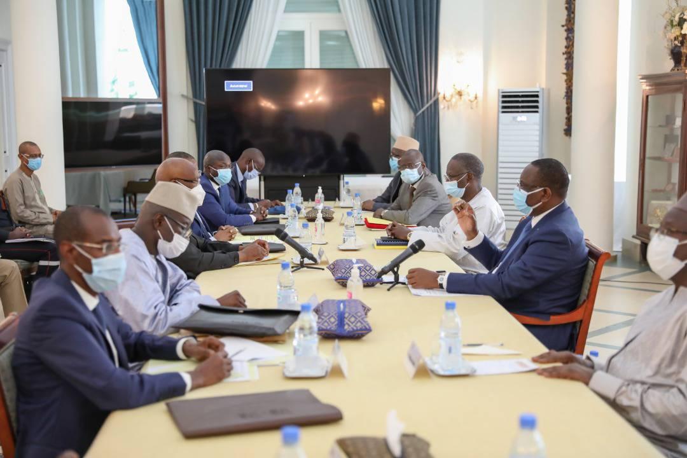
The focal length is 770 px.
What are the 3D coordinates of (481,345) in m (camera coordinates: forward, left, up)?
(2.58, -0.46, -0.39)

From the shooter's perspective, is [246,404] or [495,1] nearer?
[246,404]

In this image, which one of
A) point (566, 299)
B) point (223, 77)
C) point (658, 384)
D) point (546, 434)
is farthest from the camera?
point (223, 77)

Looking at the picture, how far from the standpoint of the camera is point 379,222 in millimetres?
5891

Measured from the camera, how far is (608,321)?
5.85 metres

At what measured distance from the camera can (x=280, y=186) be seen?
9477 mm

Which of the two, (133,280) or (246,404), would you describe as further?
(133,280)

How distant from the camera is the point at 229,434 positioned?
1.86 m

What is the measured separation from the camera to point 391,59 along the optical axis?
9.91 metres

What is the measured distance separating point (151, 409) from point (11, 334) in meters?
0.57

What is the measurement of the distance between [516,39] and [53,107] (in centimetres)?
577

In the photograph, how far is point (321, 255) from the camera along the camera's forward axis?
14.0 feet

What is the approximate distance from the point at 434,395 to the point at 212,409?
604 millimetres

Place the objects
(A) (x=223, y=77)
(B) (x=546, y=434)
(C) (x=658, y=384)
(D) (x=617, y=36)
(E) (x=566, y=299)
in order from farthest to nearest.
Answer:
(A) (x=223, y=77), (D) (x=617, y=36), (E) (x=566, y=299), (C) (x=658, y=384), (B) (x=546, y=434)

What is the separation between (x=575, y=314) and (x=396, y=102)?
6935 mm

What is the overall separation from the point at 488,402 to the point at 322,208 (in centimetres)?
463

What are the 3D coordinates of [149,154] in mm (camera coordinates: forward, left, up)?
(9711, 2446, 936)

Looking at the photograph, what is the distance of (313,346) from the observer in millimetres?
2309

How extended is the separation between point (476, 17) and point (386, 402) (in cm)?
857

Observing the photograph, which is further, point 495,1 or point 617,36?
point 495,1

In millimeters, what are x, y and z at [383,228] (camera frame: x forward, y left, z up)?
(5770, -303, 7)

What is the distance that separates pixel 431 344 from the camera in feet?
8.57

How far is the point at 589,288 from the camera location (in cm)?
334
